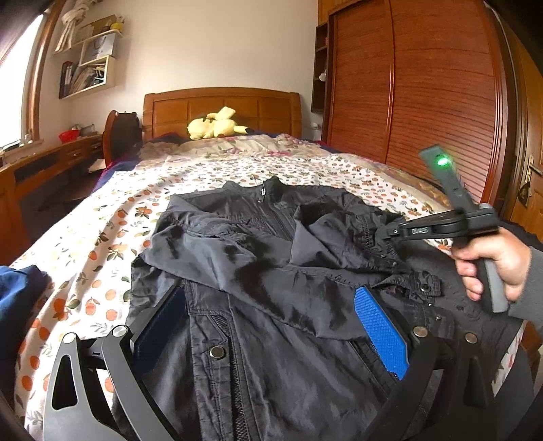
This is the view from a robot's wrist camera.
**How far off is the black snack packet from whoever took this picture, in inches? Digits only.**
black snack packet not visible

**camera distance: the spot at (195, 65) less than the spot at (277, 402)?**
no

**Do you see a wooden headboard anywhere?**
yes

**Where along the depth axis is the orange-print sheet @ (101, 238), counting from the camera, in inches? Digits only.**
12

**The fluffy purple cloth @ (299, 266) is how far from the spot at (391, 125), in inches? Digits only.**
no fluffy purple cloth visible

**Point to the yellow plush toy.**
(213, 127)

